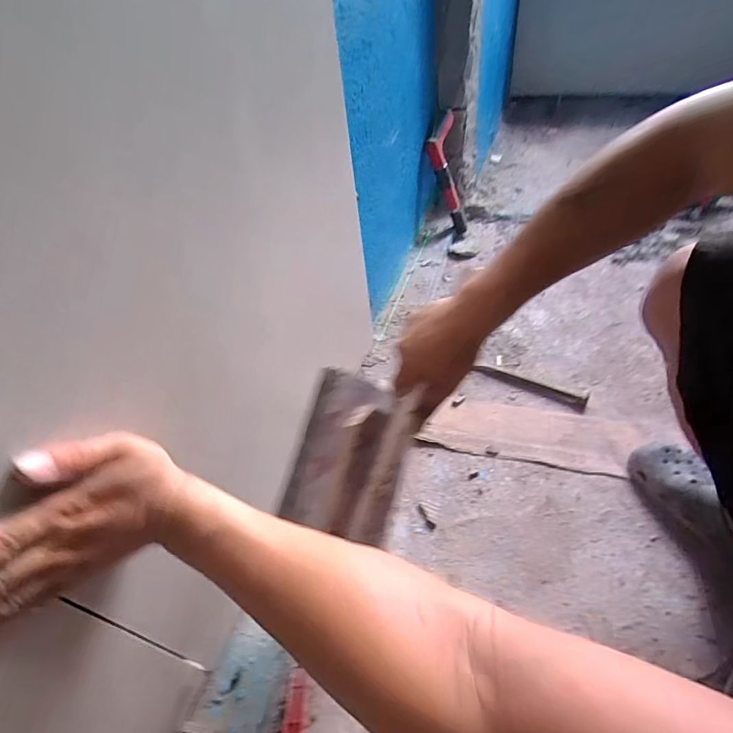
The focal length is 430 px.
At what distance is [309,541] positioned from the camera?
309mm

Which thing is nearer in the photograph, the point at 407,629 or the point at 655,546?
the point at 407,629

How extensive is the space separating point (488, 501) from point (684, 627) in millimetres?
278

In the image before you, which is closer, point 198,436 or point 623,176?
point 623,176

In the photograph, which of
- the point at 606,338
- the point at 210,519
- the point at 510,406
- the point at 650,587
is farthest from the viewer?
the point at 606,338

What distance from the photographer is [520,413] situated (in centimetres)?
80.3

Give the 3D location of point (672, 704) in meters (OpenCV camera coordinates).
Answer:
(0.126, 0.139, 0.179)

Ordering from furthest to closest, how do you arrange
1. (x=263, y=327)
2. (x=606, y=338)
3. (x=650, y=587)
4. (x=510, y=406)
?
(x=263, y=327), (x=606, y=338), (x=510, y=406), (x=650, y=587)

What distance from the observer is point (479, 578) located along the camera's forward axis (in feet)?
2.018

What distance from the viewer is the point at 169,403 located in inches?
39.74

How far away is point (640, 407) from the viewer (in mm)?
789

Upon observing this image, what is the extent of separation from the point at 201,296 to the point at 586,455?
2.667 feet

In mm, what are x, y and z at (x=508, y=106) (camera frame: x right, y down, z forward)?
(569, -1041, 1737)

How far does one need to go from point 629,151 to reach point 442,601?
0.378 metres

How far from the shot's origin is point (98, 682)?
0.472m

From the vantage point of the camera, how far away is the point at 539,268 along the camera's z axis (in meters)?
0.397

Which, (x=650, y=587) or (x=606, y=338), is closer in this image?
(x=650, y=587)

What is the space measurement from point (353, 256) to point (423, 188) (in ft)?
1.081

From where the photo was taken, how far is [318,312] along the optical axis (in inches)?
41.71

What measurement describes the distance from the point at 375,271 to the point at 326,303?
0.579 ft

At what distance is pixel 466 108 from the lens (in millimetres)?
1163

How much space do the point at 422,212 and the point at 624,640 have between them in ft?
3.316

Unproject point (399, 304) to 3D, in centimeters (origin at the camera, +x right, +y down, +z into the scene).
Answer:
(7.7, -14.4, 100.5)
